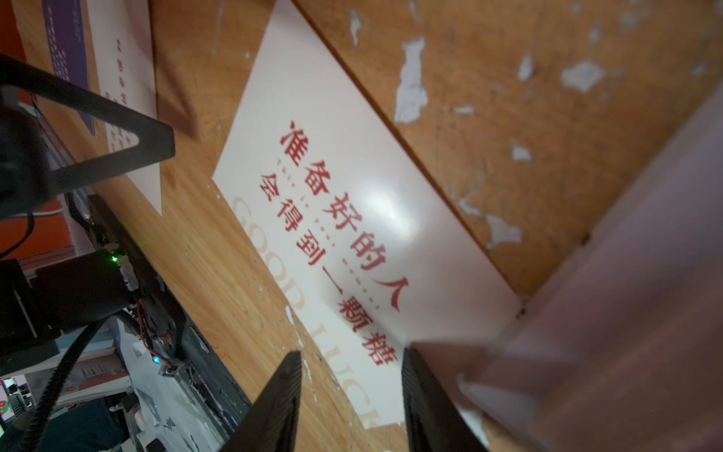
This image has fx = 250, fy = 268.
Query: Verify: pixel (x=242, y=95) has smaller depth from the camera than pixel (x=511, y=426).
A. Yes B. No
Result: B. No
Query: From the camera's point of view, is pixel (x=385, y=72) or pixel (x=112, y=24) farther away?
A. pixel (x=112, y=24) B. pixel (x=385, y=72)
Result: A. pixel (x=112, y=24)
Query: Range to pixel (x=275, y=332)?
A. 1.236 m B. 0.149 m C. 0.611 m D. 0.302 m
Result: B. 0.149 m
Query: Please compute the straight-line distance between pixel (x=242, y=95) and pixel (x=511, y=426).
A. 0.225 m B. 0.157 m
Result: B. 0.157 m
